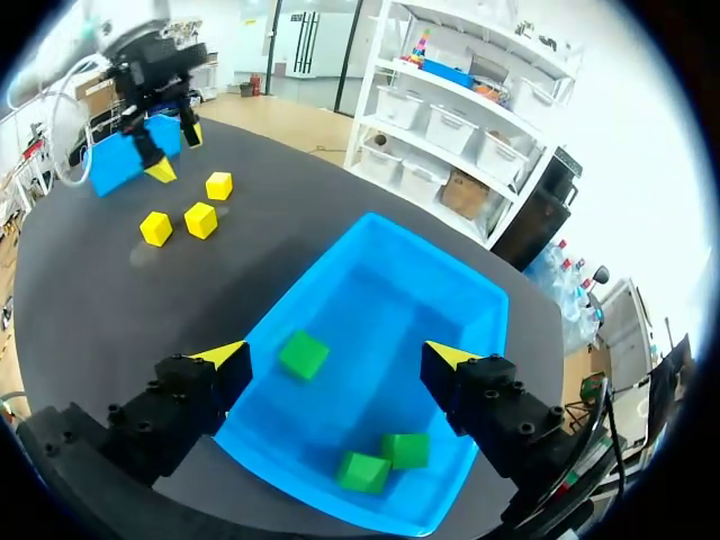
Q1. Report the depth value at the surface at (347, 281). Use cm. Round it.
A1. 25 cm.

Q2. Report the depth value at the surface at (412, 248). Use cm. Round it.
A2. 22 cm.

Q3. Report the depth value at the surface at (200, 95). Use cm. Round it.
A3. 236 cm.

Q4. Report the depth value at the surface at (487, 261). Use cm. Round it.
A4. 33 cm.

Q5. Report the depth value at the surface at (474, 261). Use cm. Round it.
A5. 33 cm.

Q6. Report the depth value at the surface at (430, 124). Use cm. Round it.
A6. 111 cm.

